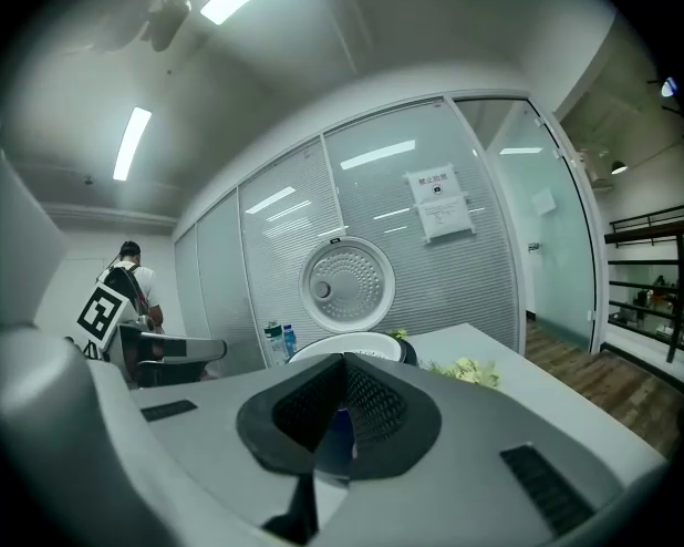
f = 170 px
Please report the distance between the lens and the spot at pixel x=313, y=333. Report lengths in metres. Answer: 1.325 m
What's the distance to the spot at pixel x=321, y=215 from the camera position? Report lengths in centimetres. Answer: 125.7 cm
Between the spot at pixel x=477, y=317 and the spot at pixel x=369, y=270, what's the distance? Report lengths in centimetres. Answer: 99.2 cm
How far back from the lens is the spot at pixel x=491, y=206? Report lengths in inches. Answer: 32.8 in
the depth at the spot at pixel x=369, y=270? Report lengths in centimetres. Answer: 44.5 cm
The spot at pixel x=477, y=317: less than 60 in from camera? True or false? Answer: True
